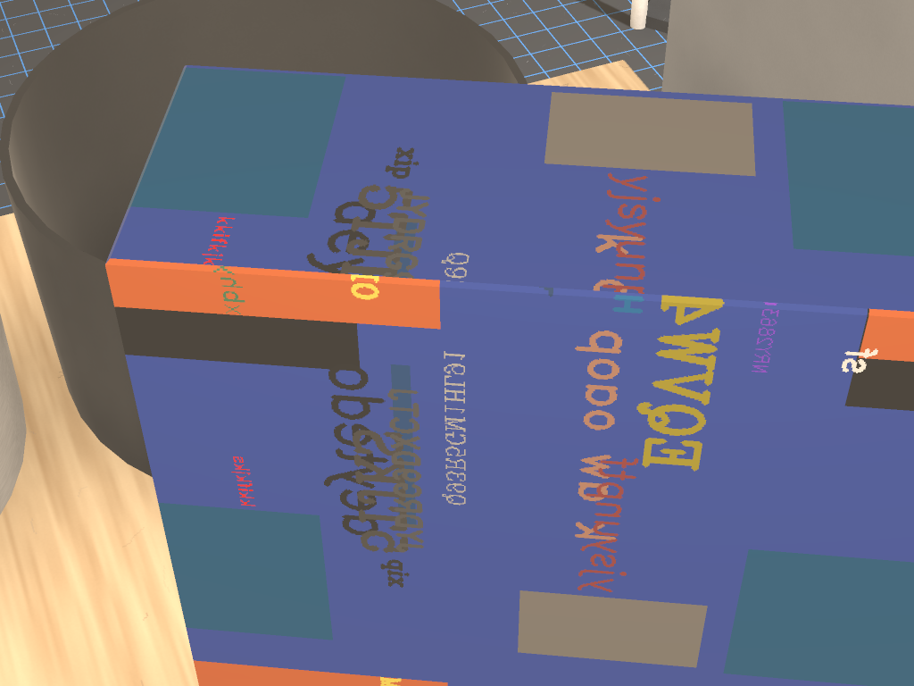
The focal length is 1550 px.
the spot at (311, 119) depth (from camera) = 29.2 centimetres
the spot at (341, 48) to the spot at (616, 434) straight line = 32.6 centimetres
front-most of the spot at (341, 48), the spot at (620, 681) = the spot at (620, 681)
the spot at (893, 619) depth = 31.1 centimetres
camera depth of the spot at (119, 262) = 26.4 centimetres
